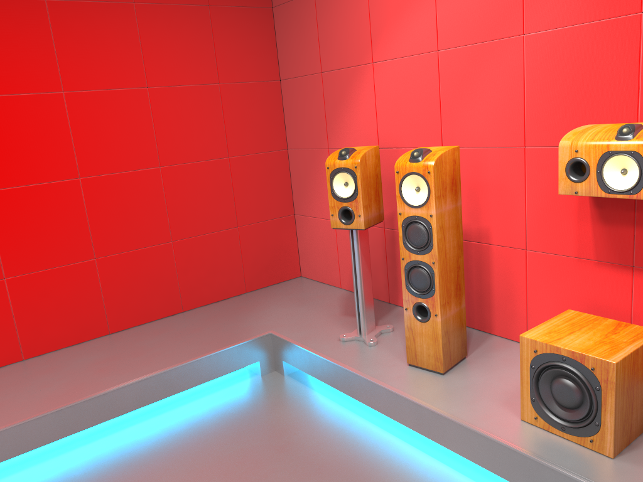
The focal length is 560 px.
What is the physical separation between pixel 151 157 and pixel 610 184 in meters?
2.64

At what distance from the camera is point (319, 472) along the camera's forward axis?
7.84 ft

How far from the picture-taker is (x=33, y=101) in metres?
3.12

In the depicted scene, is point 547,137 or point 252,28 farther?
point 252,28

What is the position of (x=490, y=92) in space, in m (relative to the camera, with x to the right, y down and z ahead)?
(0.82, -0.72, 2.69)

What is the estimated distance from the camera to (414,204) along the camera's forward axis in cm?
249

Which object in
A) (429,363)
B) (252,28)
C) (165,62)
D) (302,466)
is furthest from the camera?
(252,28)

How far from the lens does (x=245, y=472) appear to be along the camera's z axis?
2439mm

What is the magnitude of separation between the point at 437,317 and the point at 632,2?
1.48 m

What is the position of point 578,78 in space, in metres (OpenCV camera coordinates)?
(1.08, -0.68, 2.34)

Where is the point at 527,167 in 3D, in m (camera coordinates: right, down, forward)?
(0.97, -0.34, 2.62)

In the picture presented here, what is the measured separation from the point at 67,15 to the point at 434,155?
2.27 metres

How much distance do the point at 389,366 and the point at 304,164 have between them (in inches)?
71.6

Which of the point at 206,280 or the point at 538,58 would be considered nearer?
the point at 538,58

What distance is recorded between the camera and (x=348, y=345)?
9.96 feet

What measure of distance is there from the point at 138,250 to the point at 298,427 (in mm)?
1607

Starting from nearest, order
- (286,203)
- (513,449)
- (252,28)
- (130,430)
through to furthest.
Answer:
1. (513,449)
2. (130,430)
3. (252,28)
4. (286,203)

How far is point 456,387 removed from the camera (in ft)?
8.15

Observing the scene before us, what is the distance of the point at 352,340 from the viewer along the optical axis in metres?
3.09

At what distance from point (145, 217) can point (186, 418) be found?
1338 millimetres

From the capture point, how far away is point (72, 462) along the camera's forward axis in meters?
2.64

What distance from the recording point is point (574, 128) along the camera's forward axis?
7.87 feet

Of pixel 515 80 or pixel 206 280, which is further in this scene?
pixel 206 280
